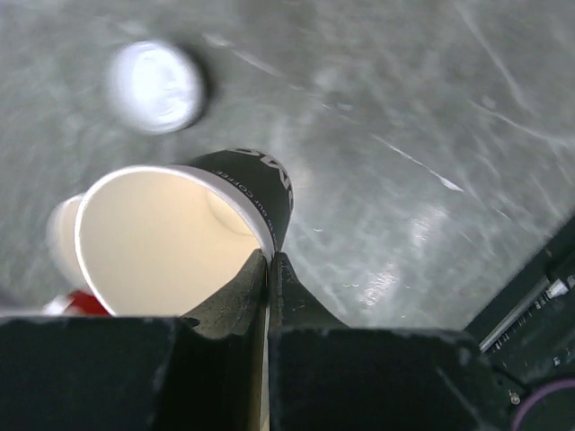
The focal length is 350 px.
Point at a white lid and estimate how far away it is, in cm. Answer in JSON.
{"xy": [156, 83], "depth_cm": 36.9}
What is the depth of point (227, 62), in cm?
39.6
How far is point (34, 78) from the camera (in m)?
0.458
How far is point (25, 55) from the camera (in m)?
0.452
